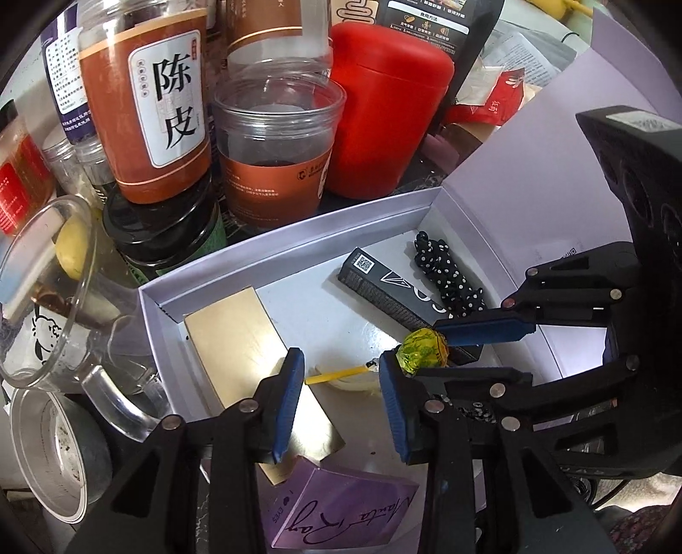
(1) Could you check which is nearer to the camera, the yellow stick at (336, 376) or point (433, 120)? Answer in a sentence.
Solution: Depth-wise, of the yellow stick at (336, 376) and point (433, 120), the nearer is the yellow stick at (336, 376).
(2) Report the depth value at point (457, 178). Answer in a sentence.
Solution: In camera coordinates, point (457, 178) has a depth of 0.177 meters.
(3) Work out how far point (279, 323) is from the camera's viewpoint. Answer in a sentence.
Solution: Point (279, 323) has a depth from the camera of 0.171 meters.
